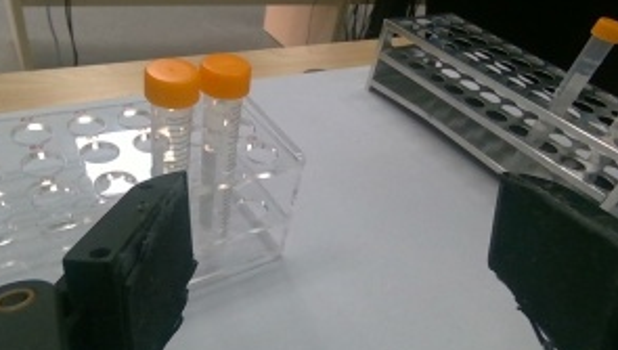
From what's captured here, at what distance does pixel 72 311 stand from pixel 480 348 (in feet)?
0.77

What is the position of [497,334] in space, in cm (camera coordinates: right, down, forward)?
(10.7, 9.1, 25.8)

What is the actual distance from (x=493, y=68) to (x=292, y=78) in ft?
0.61

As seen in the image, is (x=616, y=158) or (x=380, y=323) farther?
(x=616, y=158)

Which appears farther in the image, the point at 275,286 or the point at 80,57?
the point at 80,57

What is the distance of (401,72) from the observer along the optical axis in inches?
17.14

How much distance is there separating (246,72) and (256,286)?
123 mm

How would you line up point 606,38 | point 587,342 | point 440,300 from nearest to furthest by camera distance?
point 587,342
point 440,300
point 606,38

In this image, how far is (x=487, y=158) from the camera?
1.254ft

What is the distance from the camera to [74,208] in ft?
0.58

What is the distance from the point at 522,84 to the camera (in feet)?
1.23

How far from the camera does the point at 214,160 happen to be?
0.674ft

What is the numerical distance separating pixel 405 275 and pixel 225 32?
7.305 feet

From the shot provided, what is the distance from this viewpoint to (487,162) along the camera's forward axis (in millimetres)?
383

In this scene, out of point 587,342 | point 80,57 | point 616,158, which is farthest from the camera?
point 80,57

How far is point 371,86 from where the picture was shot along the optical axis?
0.47 m

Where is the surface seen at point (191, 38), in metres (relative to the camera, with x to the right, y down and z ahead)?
(-0.559, -0.645, 2.170)

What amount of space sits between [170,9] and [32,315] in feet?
8.52

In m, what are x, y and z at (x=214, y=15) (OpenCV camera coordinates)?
(-0.506, -0.848, 2.449)

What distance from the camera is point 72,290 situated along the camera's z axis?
6.5cm

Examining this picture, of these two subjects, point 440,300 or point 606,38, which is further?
point 606,38

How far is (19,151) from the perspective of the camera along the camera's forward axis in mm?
196

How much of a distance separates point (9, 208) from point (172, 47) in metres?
2.04
